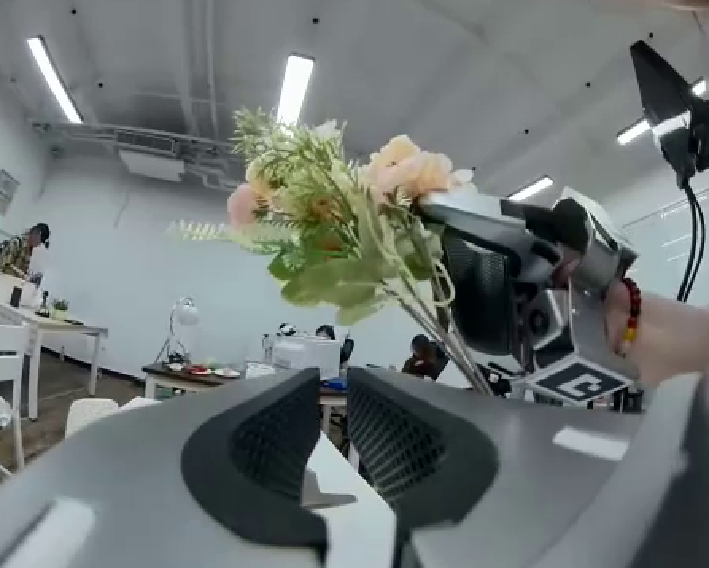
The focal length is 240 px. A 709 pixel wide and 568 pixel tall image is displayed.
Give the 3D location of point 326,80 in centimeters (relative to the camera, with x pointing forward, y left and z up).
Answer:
(212.7, 28.6, 229.2)

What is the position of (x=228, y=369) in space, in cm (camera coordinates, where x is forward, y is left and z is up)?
(125.2, 71.0, -50.9)

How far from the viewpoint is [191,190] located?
9.779 ft

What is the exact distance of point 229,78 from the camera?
1921 mm

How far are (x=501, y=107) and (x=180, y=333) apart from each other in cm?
397.6

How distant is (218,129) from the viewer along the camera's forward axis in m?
2.524

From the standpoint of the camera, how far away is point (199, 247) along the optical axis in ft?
9.656

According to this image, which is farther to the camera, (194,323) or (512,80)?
(512,80)

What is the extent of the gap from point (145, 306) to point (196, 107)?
8.716 ft

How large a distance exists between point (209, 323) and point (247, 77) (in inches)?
121.84

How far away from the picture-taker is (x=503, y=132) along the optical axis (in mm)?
2685

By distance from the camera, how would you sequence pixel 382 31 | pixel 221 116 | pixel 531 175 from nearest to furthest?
pixel 382 31 → pixel 221 116 → pixel 531 175

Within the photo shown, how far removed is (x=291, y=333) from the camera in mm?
1511

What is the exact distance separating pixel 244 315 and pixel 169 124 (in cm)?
289.9

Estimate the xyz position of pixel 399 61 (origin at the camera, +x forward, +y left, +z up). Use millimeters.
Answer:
(1887, -528, 2323)

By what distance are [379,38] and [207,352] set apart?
414.7 centimetres

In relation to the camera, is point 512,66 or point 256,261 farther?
point 256,261

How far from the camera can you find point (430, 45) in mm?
1671

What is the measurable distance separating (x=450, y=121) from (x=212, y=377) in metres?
3.683

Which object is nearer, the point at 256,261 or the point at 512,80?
the point at 512,80

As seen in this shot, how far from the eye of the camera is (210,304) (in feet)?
9.546

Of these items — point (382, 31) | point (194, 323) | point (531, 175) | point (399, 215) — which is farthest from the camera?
point (531, 175)

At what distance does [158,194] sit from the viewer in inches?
108.21
